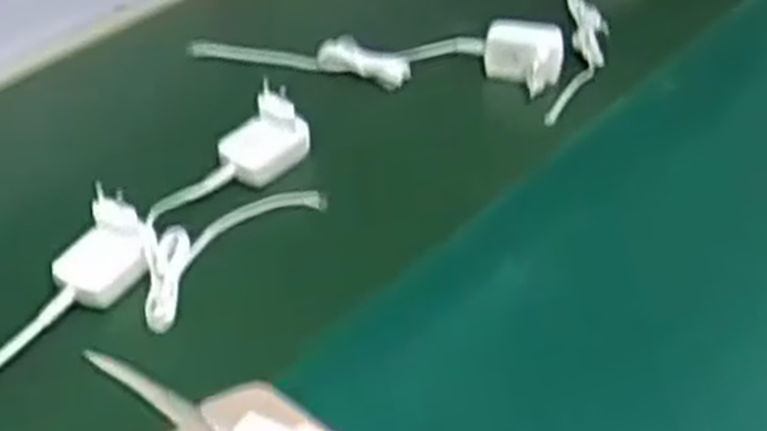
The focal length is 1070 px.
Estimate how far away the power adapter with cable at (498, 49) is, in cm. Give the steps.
Edge pixels: (192, 42), (563, 61)
True size ≈ 30.3 cm
Apparent size = √((563 - 192)² + (61 - 42)²) = 371 px
Distance = focal length × true size / apparent size = 1070 × 30.3 / 371 = 87.4 cm
